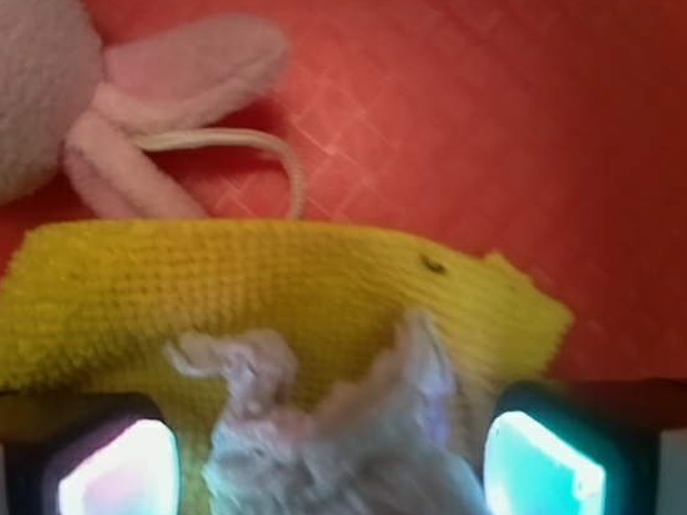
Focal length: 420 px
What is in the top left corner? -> It looks like part of a pale pink plush toy with a thin cord.
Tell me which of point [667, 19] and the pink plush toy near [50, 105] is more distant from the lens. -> point [667, 19]
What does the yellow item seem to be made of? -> It seems to be made of a soft, textured fabric.
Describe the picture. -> A close-up shows a yellow cloth, a crumpled whitish item and part of a pale pink plush toy on a red surface, with two brightly lit gripper fingers at the bottom.
